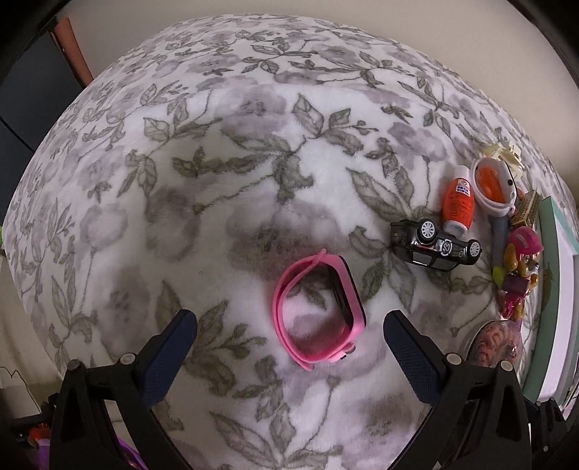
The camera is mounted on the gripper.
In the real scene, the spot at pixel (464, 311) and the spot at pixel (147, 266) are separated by twenty-four centimetres, point to point.
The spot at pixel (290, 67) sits twenty centimetres from the camera.
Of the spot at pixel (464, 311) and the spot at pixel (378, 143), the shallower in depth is the spot at pixel (464, 311).
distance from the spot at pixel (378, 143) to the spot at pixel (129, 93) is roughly thirty-three centimetres
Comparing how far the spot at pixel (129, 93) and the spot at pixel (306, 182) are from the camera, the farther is the spot at pixel (129, 93).
